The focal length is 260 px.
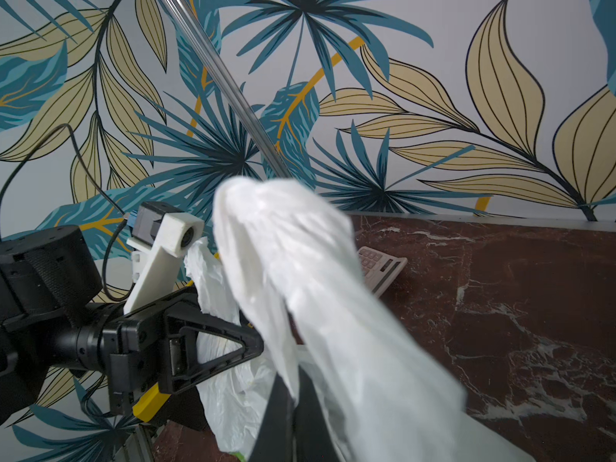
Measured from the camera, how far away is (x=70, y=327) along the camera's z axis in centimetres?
21.5

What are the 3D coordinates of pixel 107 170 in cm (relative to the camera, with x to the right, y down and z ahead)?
(-43.1, -12.2, 52.8)

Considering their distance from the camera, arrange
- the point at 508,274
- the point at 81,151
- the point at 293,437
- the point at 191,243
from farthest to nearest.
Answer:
the point at 81,151, the point at 508,274, the point at 191,243, the point at 293,437

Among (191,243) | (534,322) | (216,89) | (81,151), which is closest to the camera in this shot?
(191,243)

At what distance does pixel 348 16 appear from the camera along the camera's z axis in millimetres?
443

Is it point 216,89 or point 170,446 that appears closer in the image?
point 170,446

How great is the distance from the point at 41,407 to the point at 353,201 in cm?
83.5

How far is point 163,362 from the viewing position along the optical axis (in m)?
0.202

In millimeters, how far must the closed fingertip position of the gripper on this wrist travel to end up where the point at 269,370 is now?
148

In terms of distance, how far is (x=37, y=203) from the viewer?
0.456 meters

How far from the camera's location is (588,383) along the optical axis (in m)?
0.333

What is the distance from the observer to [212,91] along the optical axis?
67.4 centimetres

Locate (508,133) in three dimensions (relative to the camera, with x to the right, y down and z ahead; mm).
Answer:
(326, -150, 445)

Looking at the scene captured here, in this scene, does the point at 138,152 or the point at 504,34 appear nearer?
the point at 504,34

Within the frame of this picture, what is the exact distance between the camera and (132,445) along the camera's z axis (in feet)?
1.932

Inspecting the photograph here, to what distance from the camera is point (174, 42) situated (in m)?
0.598

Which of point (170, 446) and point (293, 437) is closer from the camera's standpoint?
point (293, 437)

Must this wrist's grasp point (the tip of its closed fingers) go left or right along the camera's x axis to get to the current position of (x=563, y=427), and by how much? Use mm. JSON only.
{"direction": "right", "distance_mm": 295}

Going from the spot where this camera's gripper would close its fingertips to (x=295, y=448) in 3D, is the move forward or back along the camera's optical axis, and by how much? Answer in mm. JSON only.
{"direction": "back", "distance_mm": 31}

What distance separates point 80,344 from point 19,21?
0.573m

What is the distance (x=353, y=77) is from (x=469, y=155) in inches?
10.23

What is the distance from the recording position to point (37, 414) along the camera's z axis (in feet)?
1.599

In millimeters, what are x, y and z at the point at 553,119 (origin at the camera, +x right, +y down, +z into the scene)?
(358, -153, 404)

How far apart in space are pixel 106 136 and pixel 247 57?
1.172 feet

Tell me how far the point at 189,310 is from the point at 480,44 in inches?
19.51

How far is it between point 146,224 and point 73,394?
0.589 m

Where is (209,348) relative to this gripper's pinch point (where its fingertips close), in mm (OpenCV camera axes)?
(-79, 44, 122)
